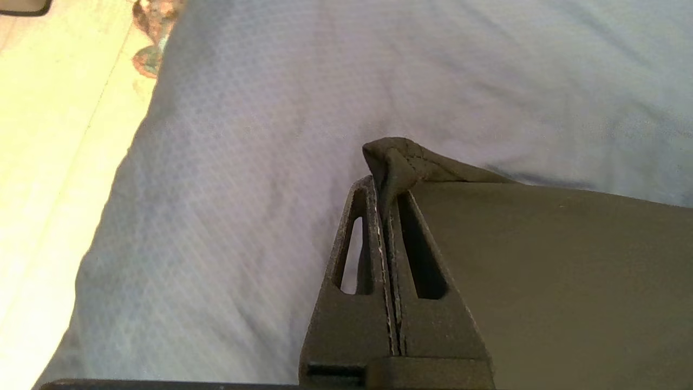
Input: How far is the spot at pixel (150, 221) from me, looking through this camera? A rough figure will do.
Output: The depth is 24 cm.
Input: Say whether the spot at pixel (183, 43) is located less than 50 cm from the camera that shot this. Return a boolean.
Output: true
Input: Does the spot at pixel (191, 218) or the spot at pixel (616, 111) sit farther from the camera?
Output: I'd go with the spot at pixel (616, 111).
